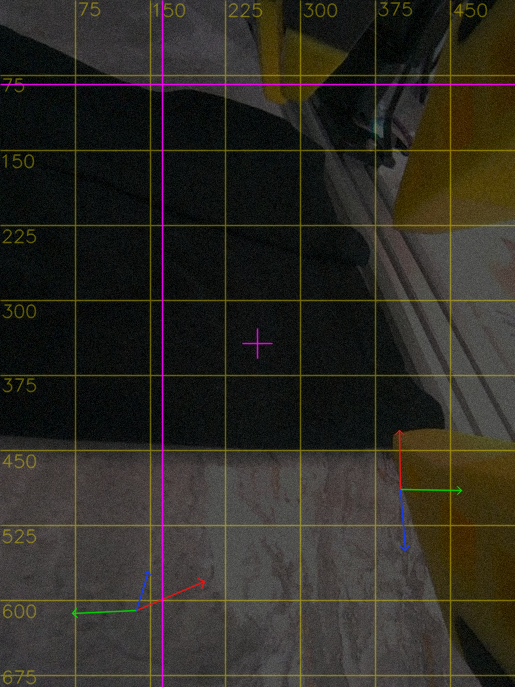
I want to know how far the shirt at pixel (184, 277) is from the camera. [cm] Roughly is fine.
about 18 centimeters
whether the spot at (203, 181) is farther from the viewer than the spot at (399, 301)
no
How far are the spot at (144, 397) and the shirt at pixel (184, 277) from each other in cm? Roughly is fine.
about 6 centimeters
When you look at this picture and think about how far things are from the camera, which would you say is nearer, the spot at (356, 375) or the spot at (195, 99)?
the spot at (356, 375)
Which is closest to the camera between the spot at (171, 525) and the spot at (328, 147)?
the spot at (171, 525)
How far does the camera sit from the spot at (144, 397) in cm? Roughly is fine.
about 14 centimeters
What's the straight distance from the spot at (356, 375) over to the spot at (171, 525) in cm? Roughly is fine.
about 10 centimeters
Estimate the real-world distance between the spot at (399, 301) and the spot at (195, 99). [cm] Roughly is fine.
about 18 centimeters
